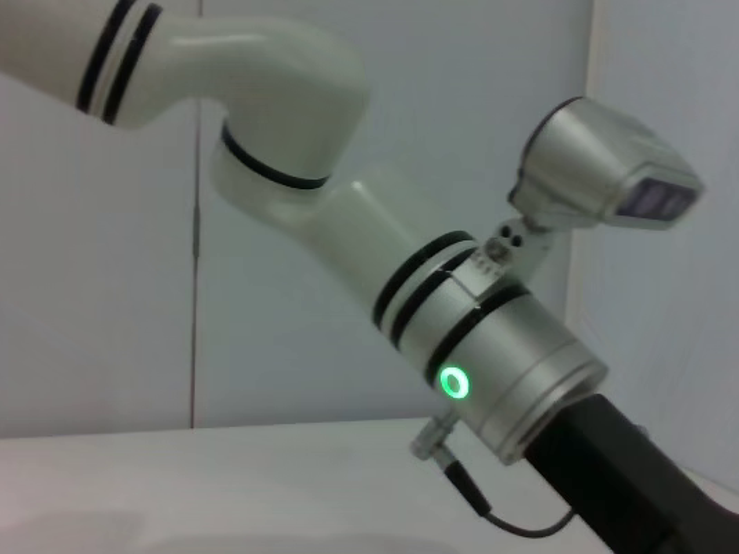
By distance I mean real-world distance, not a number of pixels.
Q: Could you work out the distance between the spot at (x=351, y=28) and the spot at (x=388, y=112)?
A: 8.0 cm
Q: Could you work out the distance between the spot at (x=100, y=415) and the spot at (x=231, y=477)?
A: 16.8 cm
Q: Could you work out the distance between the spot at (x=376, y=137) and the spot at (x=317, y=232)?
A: 38.9 cm
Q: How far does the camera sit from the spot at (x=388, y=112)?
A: 76.5 cm
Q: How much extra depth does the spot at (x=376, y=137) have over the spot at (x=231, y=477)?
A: 14.3 cm
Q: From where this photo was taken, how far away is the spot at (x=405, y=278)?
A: 37.2 cm
